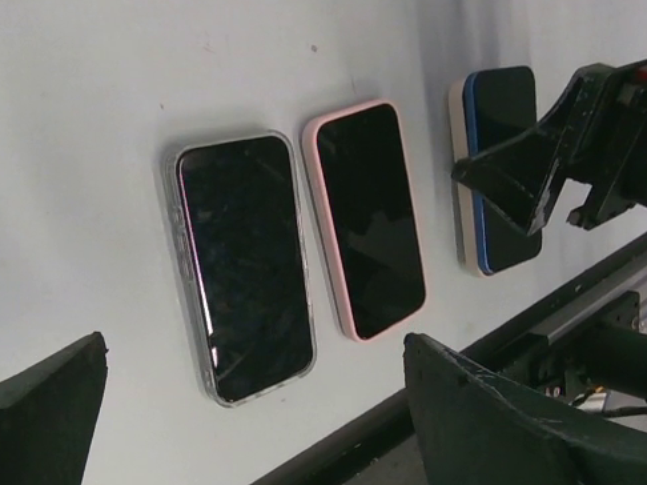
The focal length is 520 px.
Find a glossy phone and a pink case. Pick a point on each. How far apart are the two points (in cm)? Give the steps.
Glossy phone: pixel (356, 161), depth ≈ 32.2 cm
Pink case: pixel (309, 137), depth ≈ 30.3 cm
Gap in the image plane ≈ 3.2 cm
Depth gap = 32.2 - 30.3 = 1.9 cm
Total distance = sqrt(gap in the image plane^2 + depth gap^2) = sqrt(3.2^2 + 1.9^2) = 3.7 cm
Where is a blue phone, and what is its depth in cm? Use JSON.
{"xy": [491, 104], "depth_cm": 37.2}
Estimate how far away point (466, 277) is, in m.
0.42
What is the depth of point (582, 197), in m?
0.50
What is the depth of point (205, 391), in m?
0.30
